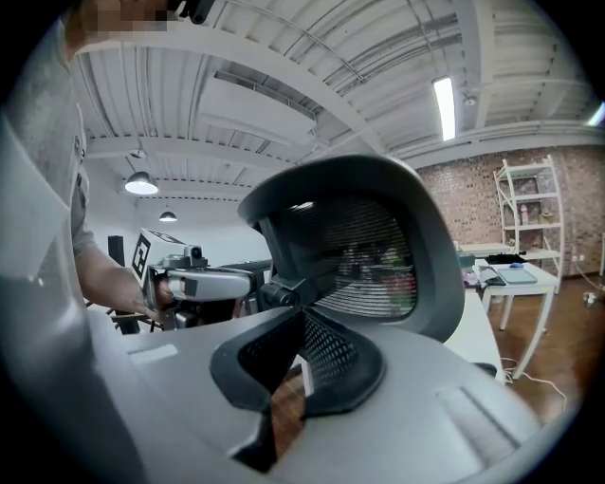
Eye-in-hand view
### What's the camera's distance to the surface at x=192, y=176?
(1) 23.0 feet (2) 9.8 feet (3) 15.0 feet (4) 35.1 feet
(2) 9.8 feet

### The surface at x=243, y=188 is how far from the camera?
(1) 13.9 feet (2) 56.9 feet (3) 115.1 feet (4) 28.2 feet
(1) 13.9 feet

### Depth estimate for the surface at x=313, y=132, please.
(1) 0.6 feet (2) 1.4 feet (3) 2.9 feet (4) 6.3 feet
(4) 6.3 feet

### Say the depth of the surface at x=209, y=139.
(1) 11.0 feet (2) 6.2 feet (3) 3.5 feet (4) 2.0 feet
(2) 6.2 feet

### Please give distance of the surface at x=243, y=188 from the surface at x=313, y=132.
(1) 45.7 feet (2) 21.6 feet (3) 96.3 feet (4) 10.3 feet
(4) 10.3 feet

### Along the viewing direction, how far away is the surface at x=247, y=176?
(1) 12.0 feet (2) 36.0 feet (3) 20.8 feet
(1) 12.0 feet

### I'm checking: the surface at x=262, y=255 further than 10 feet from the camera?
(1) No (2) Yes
(2) Yes

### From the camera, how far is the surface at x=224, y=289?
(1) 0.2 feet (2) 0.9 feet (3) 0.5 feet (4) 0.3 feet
(3) 0.5 feet

